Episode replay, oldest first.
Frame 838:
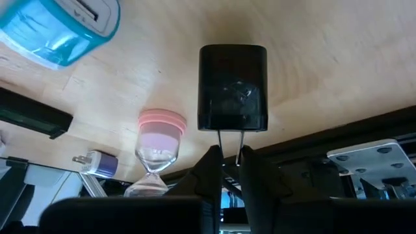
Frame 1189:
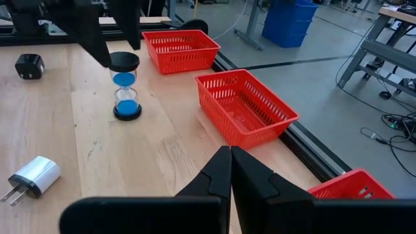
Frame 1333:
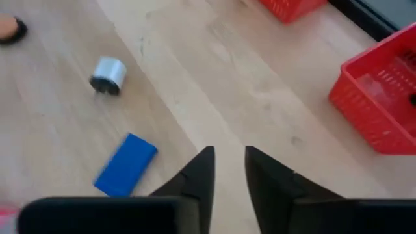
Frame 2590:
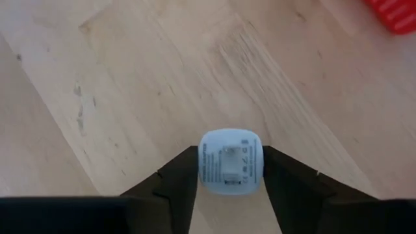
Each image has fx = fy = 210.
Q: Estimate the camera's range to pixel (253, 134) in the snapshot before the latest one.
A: Roughly 9.3 inches
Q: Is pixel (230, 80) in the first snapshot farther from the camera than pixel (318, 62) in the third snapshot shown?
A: No
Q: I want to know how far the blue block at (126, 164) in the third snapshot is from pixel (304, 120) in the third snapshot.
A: Roughly 7.8 inches
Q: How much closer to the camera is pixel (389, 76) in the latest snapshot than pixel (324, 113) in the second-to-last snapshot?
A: 4.8 inches
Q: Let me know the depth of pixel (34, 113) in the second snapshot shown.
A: Roughly 12.7 inches
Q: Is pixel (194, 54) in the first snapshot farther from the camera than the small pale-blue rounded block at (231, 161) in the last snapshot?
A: Yes
